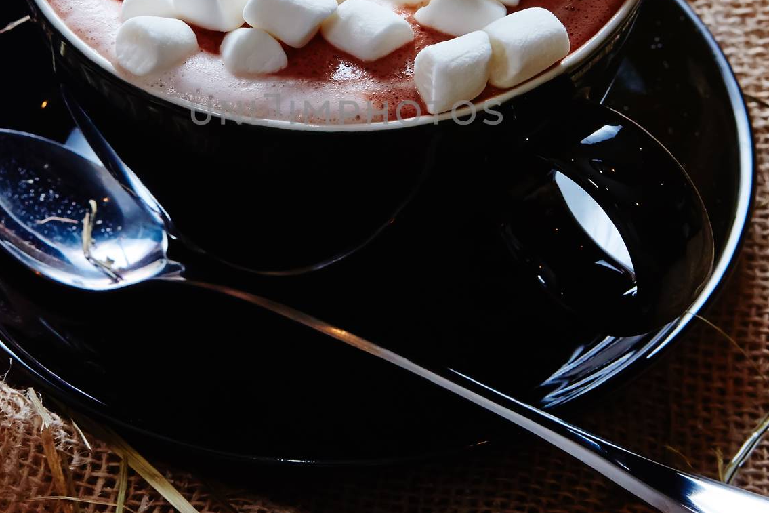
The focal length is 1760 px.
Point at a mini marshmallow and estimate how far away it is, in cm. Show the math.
Location: (288, 9)
Edge pixels: (246, 1), (331, 14)
Size in the image = sqrt((331 - 246)**2 + (14 - 1)**2) = 86 px
Actual size ~ 1.3 cm
Distance = focal length * actual size / size in the image = 1760 * 1.3 / 86 = 26.6 cm
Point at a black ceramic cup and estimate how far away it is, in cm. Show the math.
Location: (419, 168)
Edge pixels: (78, 108), (707, 222)
Size in the image = sqrt((707 - 78)**2 + (222 - 108)**2) = 639 px
Actual size ~ 10.2 cm
Distance = focal length * actual size / size in the image = 1760 * 10.2 / 639 = 28.1 cm
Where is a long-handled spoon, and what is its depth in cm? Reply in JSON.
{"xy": [136, 239], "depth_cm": 32.0}
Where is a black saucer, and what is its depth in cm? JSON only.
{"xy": [279, 360], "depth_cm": 30.4}
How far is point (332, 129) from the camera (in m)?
0.265
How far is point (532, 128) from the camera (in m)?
0.277
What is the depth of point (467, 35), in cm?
26.8
